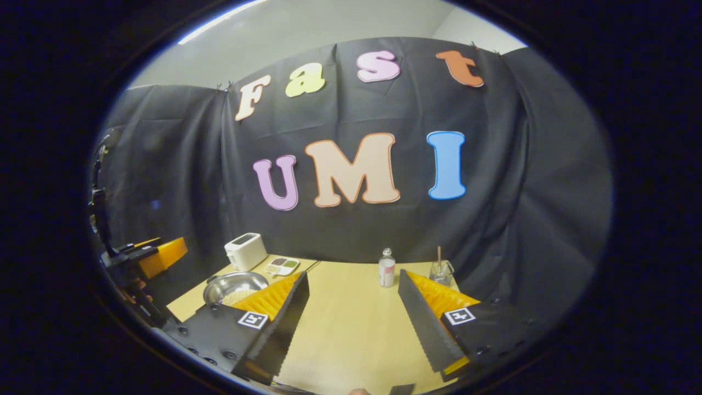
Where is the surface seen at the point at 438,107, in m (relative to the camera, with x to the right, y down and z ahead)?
(0.358, -0.441, 0.565)

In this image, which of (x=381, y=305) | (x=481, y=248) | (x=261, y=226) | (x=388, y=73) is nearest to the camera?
(x=381, y=305)

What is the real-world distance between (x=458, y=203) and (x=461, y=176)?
128 mm

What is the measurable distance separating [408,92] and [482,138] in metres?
0.39

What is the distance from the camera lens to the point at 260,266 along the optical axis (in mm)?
782

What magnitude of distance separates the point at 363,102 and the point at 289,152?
1.372 ft

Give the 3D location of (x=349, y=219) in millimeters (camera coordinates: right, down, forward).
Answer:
(-12, 87, 763)

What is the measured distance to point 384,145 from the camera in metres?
0.65

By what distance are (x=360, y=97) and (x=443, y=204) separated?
61.7 cm

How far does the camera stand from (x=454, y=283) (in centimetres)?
53.2

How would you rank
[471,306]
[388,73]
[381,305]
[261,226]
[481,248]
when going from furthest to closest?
1. [261,226]
2. [481,248]
3. [388,73]
4. [381,305]
5. [471,306]

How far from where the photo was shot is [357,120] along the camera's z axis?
656 mm

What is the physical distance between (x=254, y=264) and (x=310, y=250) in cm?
33.2

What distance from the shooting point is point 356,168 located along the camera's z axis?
0.70 m

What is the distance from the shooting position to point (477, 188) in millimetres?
601

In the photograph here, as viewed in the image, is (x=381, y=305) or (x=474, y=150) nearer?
(x=381, y=305)

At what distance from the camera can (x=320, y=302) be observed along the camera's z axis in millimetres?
538

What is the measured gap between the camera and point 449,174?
62.3 cm

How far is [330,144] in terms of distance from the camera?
69.2 cm

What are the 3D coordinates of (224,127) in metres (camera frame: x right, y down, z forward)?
(-0.871, -0.573, 0.857)

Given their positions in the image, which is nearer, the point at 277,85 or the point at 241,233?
the point at 277,85

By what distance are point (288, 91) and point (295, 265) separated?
99.4cm
